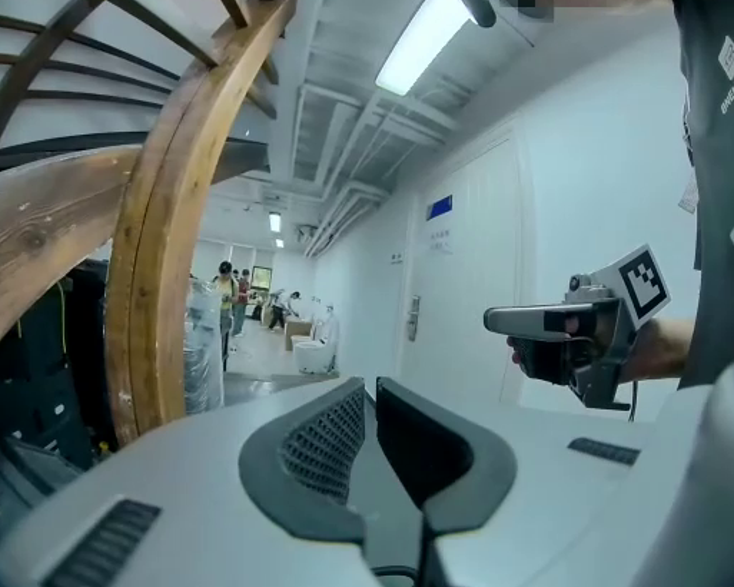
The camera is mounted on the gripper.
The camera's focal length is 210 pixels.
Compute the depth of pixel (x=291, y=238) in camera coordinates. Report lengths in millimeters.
3509 mm
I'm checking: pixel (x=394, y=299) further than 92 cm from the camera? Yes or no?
Yes
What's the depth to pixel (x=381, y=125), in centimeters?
127.6 cm
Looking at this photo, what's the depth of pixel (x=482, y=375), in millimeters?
1058 mm
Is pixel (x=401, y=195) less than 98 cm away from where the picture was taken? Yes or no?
No
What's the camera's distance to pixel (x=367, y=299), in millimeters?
2465 mm
